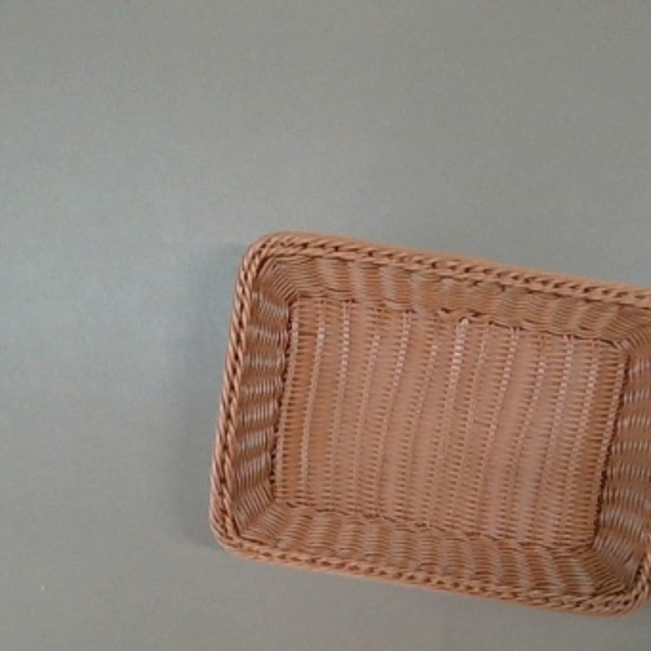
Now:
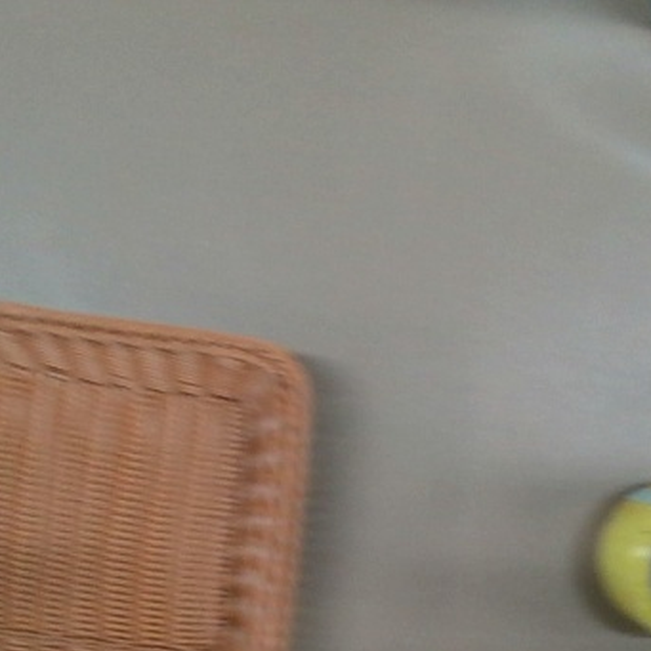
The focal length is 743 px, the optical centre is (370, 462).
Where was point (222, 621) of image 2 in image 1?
[586, 526]
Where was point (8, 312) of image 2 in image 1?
[469, 266]
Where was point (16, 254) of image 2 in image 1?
[441, 219]
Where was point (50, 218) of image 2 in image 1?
[470, 189]
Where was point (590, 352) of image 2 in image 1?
out of view
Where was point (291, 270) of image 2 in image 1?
out of view
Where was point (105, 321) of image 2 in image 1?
[544, 275]
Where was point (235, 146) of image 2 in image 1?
[625, 129]
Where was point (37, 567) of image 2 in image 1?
[441, 475]
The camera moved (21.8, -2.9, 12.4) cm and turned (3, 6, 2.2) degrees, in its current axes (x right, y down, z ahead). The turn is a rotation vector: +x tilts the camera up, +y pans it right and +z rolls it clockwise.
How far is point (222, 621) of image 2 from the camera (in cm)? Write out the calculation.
In image 1: (586, 526)
Lens distortion: small
Without the rotation = (586, 526) rotated by (-3, -6, -2.2) degrees = (508, 557)
Parallax in x = 508 − 222 = 286 px
Pixels from centre = 508 − 370 = 138 px
Depth = (focal length × move right − pixels from centre × move ahead) / parallax = (743 × 21.8 − 138 × 12.4) / 286 = (16197.4 − 1711.2) / 286 = 14486.2 / 286 = 50.7 cm
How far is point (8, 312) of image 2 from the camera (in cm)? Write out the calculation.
In image 1: (469, 266)
Lens distortion: small
Without the rotation = (469, 266) rotated by (-3, -6, -2.2) degrees = (383, 306)
Parallax in x = 383 − 8 = 375 px
Pixels from centre = 383 − 370 = 13 px
Depth = (focal length × move right − pixels from centre × move ahead) / parallax = (743 × 21.8 − 13 × 12.4) / 375 = (16197.4 − 161.2) / 375 = 16036.2 / 375 = 42.8 cm
